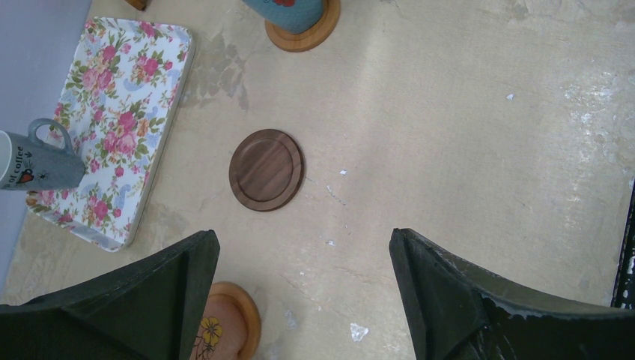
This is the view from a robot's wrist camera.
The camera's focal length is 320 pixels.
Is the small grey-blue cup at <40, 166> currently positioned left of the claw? Yep.
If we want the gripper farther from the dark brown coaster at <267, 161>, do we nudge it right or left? Right.
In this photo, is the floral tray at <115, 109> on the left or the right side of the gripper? Left.
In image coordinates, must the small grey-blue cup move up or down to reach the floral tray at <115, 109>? Up.
